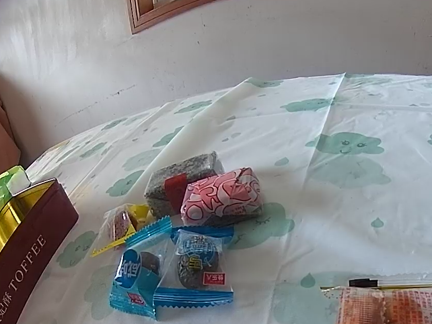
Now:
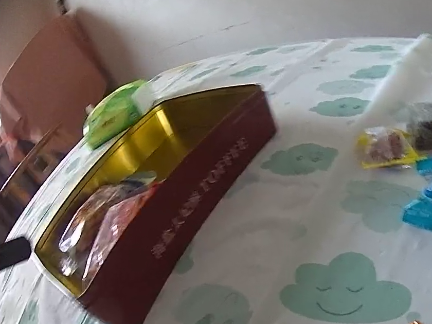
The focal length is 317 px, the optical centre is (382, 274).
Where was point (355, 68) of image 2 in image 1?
[163, 134]
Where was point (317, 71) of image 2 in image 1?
[133, 144]
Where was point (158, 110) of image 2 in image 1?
[9, 206]
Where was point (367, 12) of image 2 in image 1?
[238, 61]
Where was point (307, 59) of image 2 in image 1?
[134, 130]
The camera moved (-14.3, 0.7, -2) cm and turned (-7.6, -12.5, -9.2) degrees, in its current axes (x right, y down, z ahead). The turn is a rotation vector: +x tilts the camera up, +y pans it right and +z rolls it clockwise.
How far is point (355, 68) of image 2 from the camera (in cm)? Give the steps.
Match in image 1: (163, 134)
Lens distortion: too large to triangulate
Depth ≈ 35.0 cm
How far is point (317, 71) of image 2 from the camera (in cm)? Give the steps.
Match in image 1: (133, 144)
Lens distortion: too large to triangulate
Depth ≈ 35.3 cm
